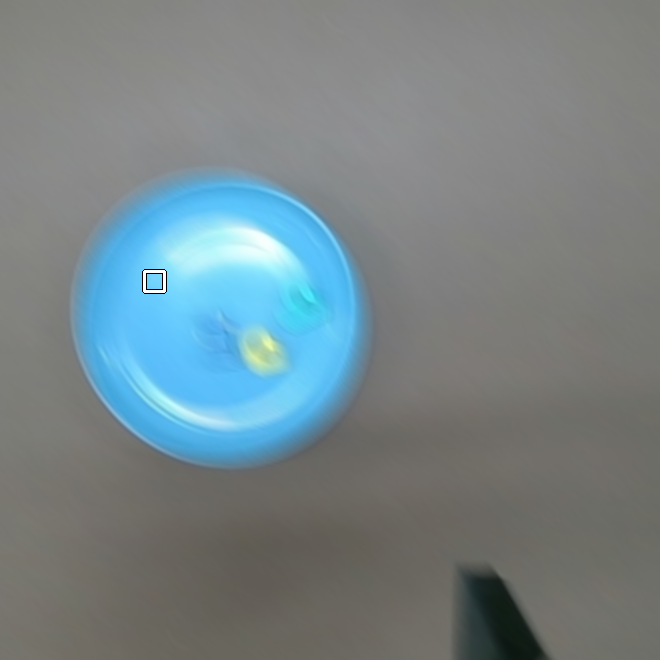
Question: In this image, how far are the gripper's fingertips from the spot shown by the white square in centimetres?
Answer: 41.3 cm

